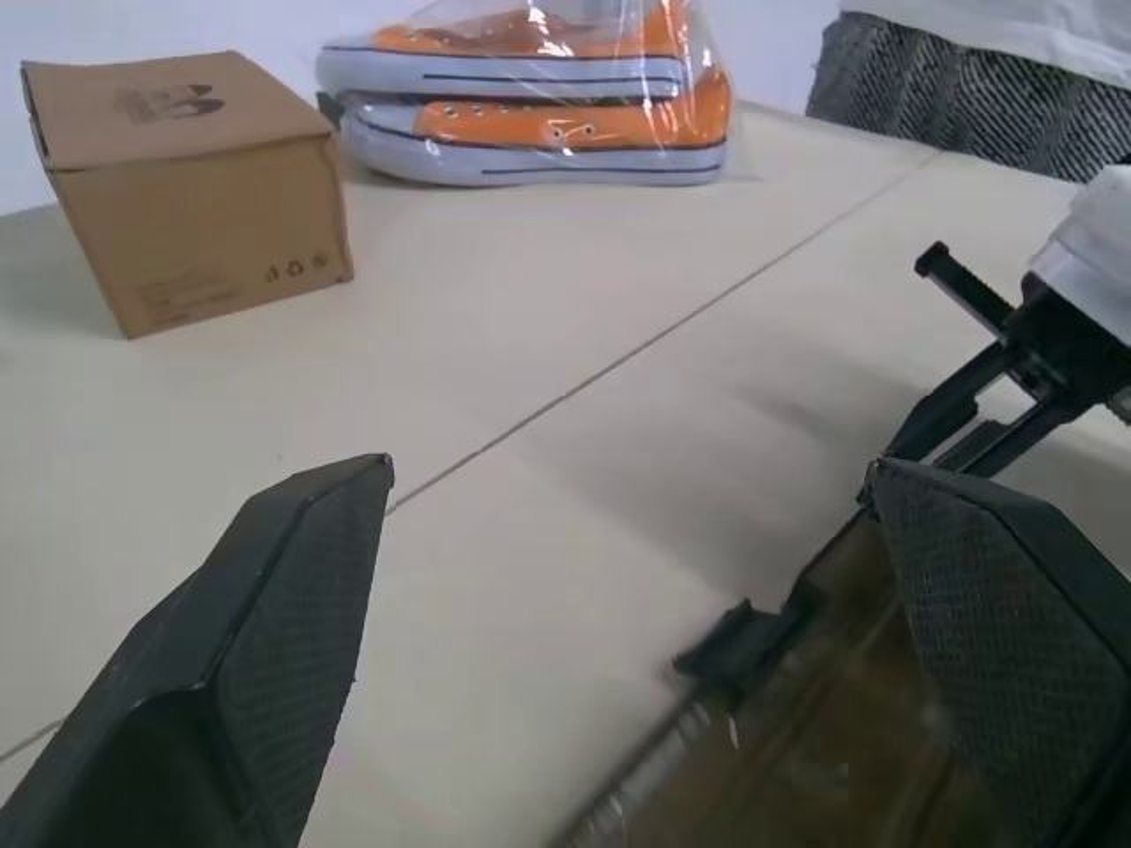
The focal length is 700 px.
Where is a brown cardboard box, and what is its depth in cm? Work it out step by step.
Location: (186, 177)
Edge pixels: (61, 205), (333, 133)
Size in the image = sqrt((333 - 61)^2 + (205 - 133)^2) = 281 px
Actual size: about 12.2 cm
Depth = focal length * actual size / size in the image = 700 * 12.2 / 281 = 30.4 cm
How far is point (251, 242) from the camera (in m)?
0.348
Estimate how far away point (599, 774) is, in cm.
17.8
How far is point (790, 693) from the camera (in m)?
0.188
